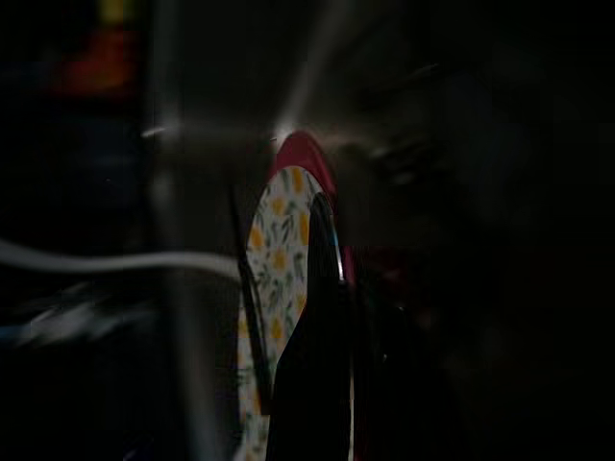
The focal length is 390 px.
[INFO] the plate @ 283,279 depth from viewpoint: 0.192 m
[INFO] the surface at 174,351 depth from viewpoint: 0.377 m
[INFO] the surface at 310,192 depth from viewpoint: 0.155 m
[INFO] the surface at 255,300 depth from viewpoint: 0.228 m
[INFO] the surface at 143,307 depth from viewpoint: 0.398 m
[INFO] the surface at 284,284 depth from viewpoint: 0.192 m
